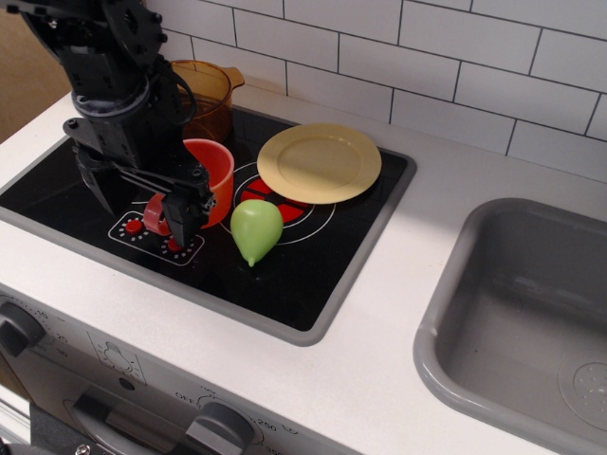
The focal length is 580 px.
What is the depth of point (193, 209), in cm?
33.7
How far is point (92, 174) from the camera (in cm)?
34.8
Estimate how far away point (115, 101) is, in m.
0.285
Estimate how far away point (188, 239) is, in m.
0.356
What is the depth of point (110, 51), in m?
0.260
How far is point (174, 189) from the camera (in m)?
0.338
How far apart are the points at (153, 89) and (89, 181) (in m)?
0.089
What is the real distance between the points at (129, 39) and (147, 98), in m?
0.038
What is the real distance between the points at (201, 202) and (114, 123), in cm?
6.9
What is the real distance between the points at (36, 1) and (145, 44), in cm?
7.6
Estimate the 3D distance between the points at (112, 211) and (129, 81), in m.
0.124
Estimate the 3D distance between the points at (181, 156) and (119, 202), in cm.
7.9
